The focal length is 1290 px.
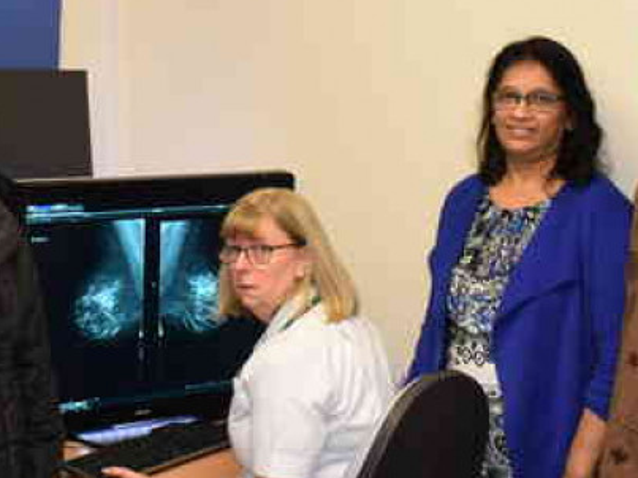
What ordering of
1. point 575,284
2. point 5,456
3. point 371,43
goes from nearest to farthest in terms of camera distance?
point 5,456
point 575,284
point 371,43

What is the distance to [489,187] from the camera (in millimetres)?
2567

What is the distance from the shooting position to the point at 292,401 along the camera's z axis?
6.66 ft

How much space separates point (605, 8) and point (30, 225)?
128cm

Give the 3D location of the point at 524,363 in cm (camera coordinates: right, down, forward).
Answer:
(37, 22, 238)

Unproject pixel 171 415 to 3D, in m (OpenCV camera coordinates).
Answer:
(-0.31, 0.37, 2.70)

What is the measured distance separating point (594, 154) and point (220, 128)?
1.18 metres

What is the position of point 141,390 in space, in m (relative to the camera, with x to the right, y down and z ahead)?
(-0.36, 0.31, 2.64)

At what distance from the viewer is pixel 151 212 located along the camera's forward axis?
101 inches

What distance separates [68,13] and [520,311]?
1.60 m

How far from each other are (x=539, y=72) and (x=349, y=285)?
622 millimetres

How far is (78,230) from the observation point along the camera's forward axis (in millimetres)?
2468

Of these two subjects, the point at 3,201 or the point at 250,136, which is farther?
the point at 250,136

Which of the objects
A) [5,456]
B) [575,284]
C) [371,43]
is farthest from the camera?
[371,43]

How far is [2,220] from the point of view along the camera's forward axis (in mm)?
2050

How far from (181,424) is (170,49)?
119 centimetres

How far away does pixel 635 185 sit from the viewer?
2.75 meters

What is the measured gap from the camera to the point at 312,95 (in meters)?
3.20

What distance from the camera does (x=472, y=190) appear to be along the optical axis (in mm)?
2564

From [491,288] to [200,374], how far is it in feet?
2.18

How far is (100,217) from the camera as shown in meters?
2.49

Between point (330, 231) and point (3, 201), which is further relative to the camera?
point (330, 231)

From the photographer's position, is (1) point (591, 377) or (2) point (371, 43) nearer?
(1) point (591, 377)
